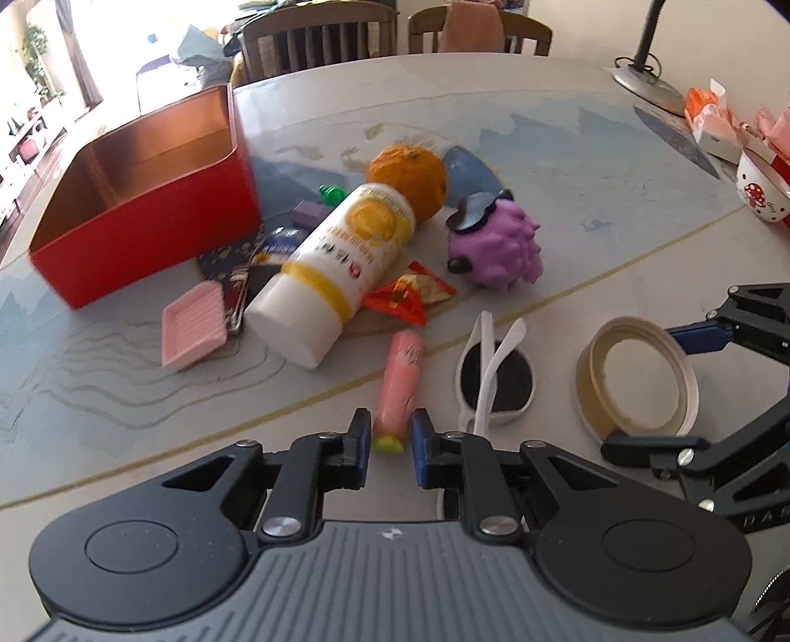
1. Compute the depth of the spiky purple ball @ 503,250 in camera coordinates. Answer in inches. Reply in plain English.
The distance between the lens and the spiky purple ball @ 503,250 is 7.2 in.
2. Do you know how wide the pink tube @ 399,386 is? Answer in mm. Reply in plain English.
In reality, the pink tube @ 399,386 is 15 mm wide.
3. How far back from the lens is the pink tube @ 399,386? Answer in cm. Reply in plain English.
From the viewpoint of this photo, the pink tube @ 399,386 is 16.4 cm away.
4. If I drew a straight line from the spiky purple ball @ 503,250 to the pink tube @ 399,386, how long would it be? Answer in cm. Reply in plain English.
The estimated distance from the pink tube @ 399,386 to the spiky purple ball @ 503,250 is 8.8 cm.
